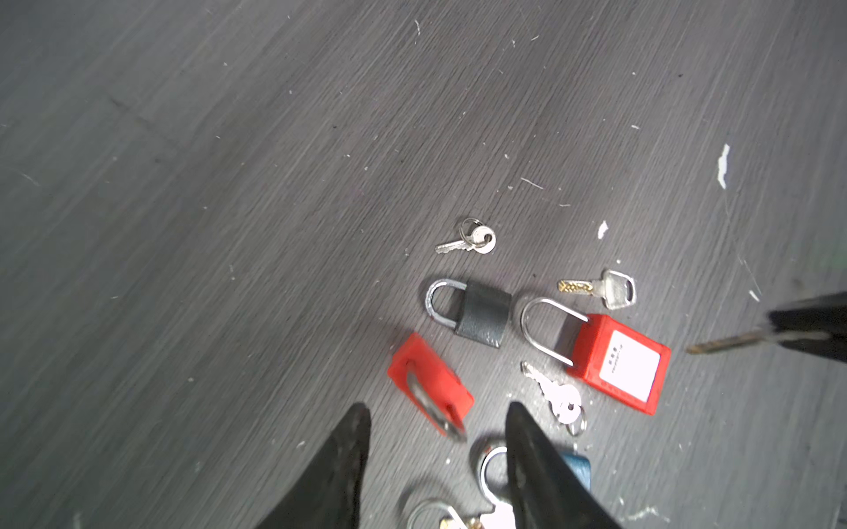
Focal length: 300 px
Which of the red lock located at <619, 360> or the black padlock located at <486, 303> does not have the other one to its left, from the camera's view?
A: the red lock
B: the black padlock
B
If the robot grabbed the red lock located at <619, 360> when it meant to grab the red padlock located at <436, 390>, did it err to the left or right?
A: left
B: right
B
